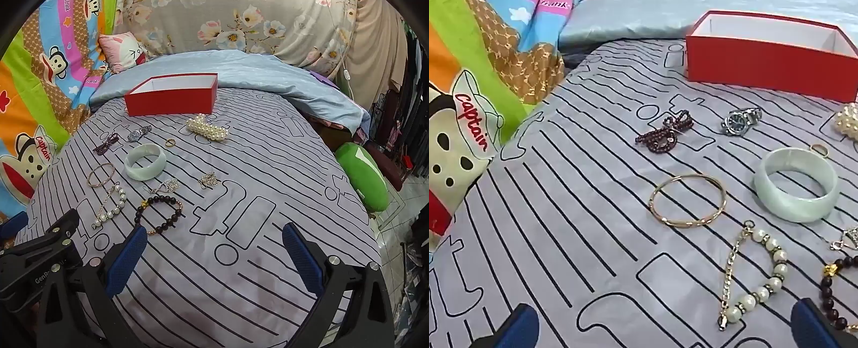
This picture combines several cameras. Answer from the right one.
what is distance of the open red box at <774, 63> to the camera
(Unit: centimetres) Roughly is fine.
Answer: 34
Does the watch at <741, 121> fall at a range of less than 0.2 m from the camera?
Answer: nope
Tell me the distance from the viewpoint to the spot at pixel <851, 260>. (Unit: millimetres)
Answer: 173
